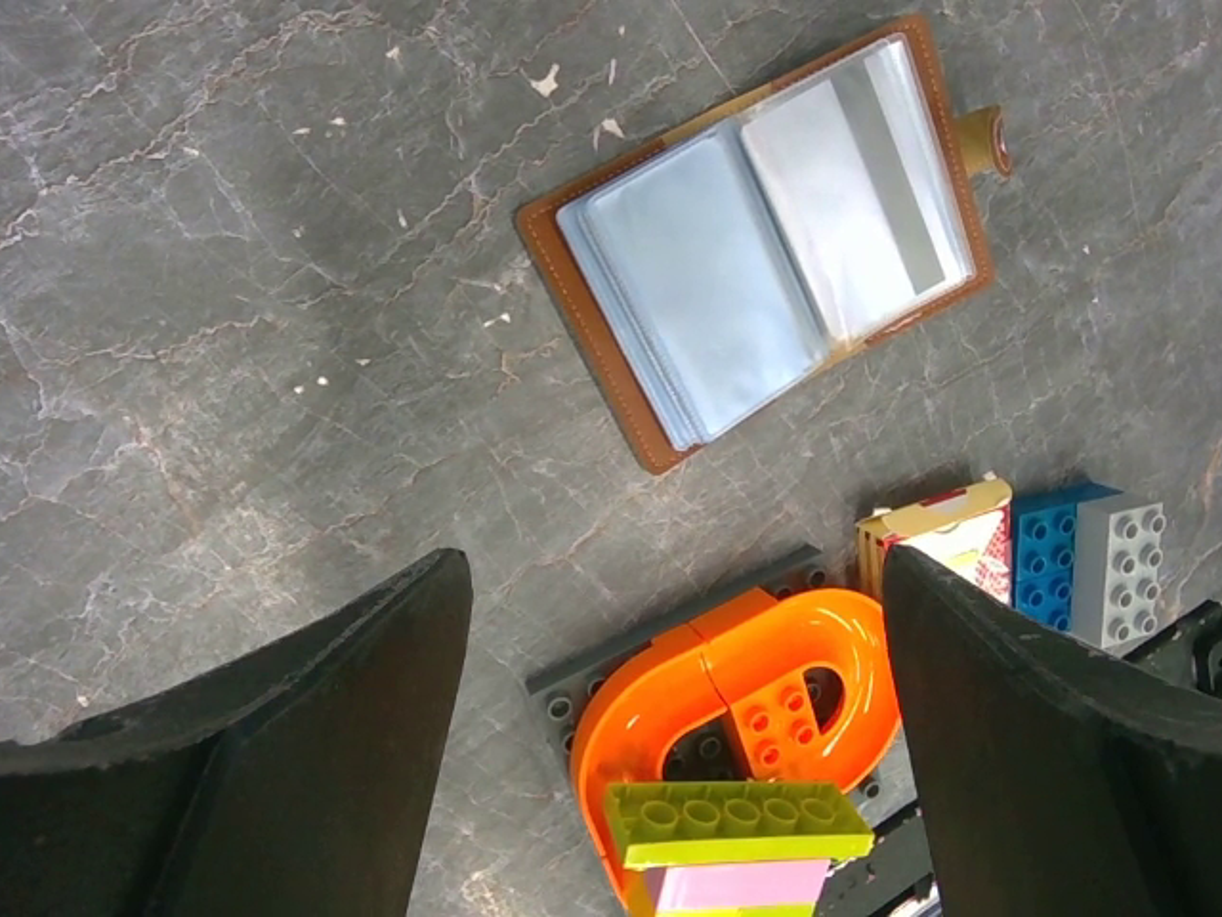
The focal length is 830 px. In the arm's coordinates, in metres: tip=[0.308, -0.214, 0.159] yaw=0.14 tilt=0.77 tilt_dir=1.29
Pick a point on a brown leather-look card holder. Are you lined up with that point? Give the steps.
Brown leather-look card holder: pixel (661, 457)
Going straight down, the gripper lands at: (518, 437)
Offset right in the image ≈ 0.051 m
Offset up in the image ≈ -0.011 m
Image right, in the arm's axes = (cos(yaw), sin(yaw)) = (cos(0.14), sin(0.14)) = (0.990, 0.140)
Image up, in the arm's axes = (-sin(yaw), cos(yaw)) = (-0.140, 0.990)
Move = offset right * image right + offset up * image up = 0.051 * (0.990, 0.140) + (-0.011) * (-0.140, 0.990) = (0.052, -0.004) m
New position = tip + move = (0.308, -0.214) + (0.052, -0.004) = (0.360, -0.218) m
Distance to move = sqrt(0.052^2 + (-0.004)^2) = 0.052 m
Lined up (within 0.02 m)? 0.052 >= 0.02, so no
